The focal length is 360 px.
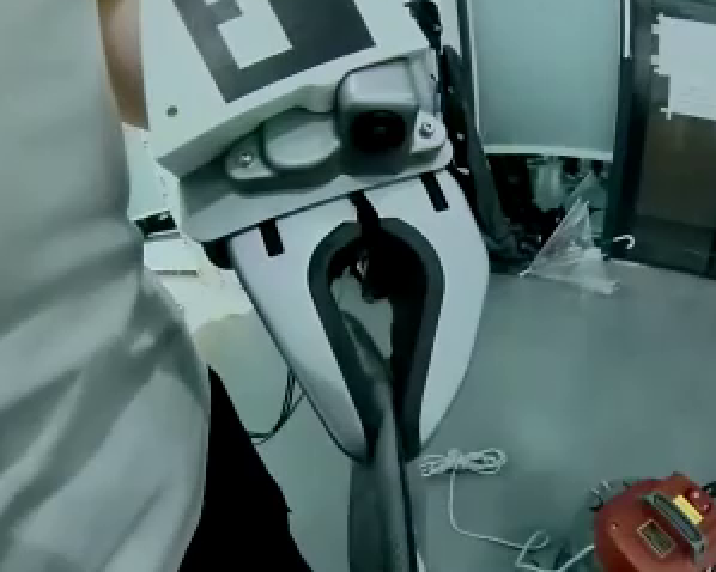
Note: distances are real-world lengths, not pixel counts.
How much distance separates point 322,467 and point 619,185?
243.7 cm

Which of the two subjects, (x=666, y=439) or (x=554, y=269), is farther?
(x=554, y=269)

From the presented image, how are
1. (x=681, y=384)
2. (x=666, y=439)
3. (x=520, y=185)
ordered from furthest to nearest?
1. (x=520, y=185)
2. (x=681, y=384)
3. (x=666, y=439)

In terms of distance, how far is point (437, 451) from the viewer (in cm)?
118.3

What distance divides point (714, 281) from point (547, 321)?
1431mm

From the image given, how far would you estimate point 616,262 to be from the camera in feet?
7.348

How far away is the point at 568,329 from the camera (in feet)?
5.483

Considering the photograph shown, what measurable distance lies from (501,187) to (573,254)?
0.923m

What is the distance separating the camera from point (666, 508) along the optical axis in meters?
0.393

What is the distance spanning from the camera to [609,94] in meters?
1.934

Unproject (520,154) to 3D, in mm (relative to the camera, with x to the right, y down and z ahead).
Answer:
(1084, -965, 2439)

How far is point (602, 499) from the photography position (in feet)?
1.750

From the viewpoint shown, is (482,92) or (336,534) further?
(482,92)

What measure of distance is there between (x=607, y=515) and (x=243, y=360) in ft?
7.150

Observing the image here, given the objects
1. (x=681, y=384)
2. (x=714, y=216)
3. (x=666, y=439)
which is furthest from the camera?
(x=714, y=216)

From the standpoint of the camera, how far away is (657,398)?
3.740 ft

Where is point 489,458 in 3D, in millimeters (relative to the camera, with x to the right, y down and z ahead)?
(457, 581, 1097)

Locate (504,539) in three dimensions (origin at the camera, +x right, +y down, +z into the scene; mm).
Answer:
(422, 718, 816)

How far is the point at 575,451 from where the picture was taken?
103.5 centimetres

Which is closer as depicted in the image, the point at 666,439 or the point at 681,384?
the point at 666,439

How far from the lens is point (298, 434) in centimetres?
153.0

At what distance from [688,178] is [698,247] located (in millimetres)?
474

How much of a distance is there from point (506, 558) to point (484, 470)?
1.082 feet
